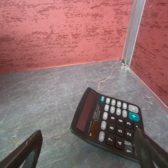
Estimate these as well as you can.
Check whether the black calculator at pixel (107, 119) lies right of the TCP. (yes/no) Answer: Yes
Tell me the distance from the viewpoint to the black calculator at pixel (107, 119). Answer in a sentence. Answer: The z-distance from the camera to the black calculator at pixel (107, 119) is 207 mm.
